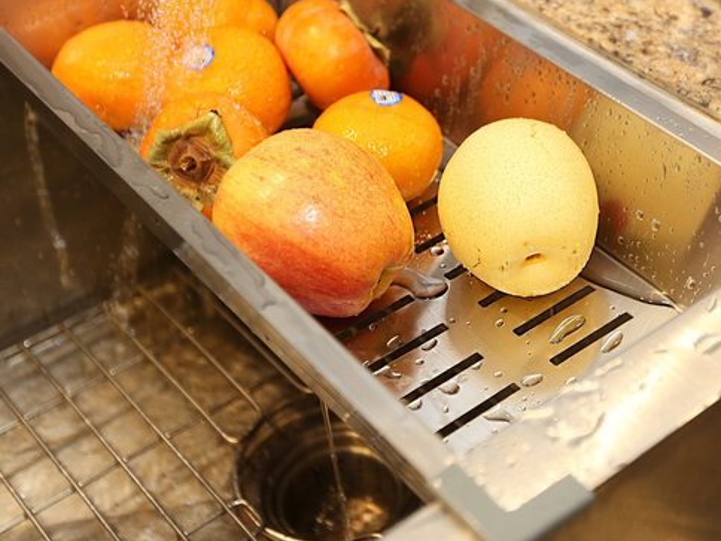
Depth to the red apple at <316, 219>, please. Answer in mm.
828 millimeters
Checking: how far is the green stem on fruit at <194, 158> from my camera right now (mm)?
892 millimeters
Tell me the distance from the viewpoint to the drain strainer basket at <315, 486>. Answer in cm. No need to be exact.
97 centimeters
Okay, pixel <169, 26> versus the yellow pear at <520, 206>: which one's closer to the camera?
the yellow pear at <520, 206>
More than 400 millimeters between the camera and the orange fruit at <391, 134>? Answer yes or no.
yes
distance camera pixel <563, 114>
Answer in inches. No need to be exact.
37 inches
